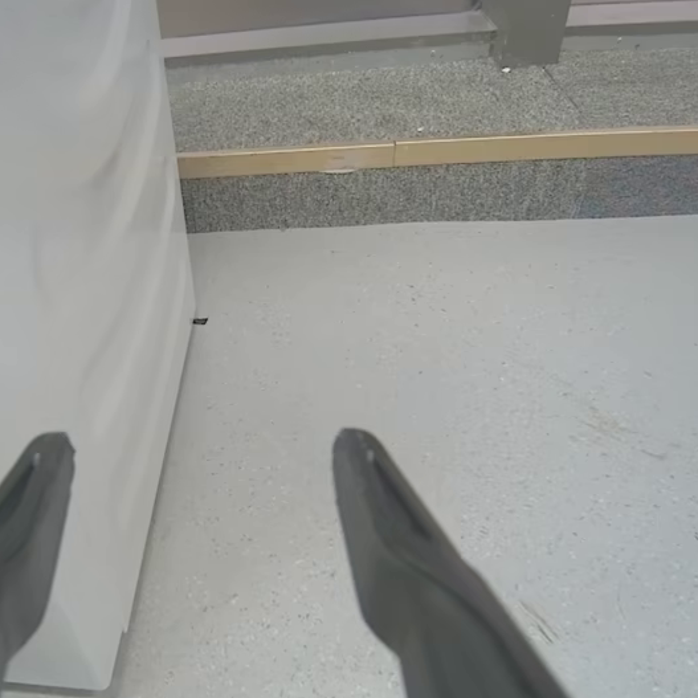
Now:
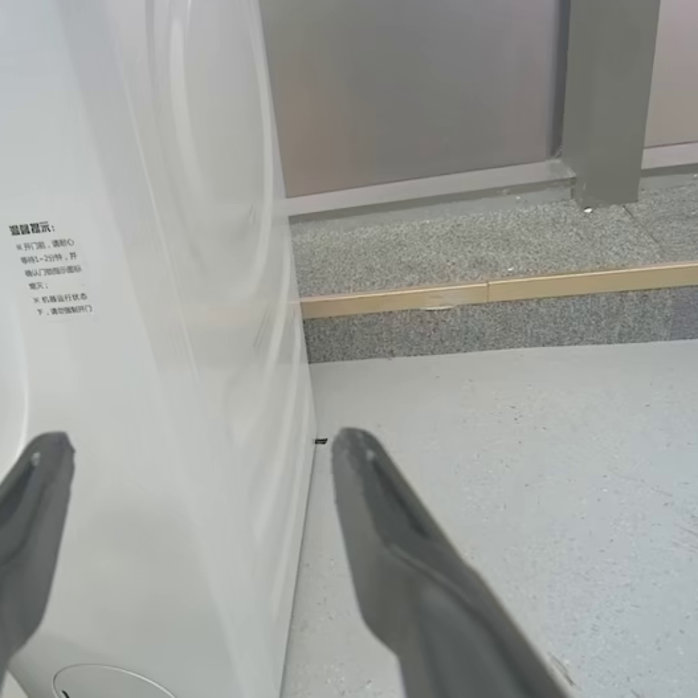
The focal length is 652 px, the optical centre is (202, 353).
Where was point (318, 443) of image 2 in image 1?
[197, 326]
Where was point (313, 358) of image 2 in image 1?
[195, 226]
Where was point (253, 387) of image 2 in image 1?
[91, 241]
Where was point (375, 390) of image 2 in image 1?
[265, 265]
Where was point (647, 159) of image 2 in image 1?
[572, 17]
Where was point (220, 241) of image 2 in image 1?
[24, 6]
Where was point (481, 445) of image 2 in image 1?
[375, 327]
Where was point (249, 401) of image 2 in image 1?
[84, 260]
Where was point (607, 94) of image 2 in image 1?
out of view
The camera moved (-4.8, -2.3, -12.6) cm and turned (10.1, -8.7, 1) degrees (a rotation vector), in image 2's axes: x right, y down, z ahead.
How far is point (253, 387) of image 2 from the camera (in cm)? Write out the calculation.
Same point in image 1: (91, 241)
Lens distortion: small
With the camera's turn undone = (91, 241) rotated by (-10.1, 8.7, -1) degrees = (191, 359)
Disparity in x = 191 - 253 = -62 px
Pixels from centre = 191 - 202 = -11 px
Depth = (focal length * move right - pixels from centre * move ahead) / disparity = (652 * (-4.8) - (-11) * (-12.6)) / (-62) = (-3129.6 - 138.6) / (-62) = -3268.2 / (-62) = 52.7 cm
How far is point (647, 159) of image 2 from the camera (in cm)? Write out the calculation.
Same point in image 1: (572, 17)
Lens distortion: too large to triangulate
Depth ≈ 105.1 cm
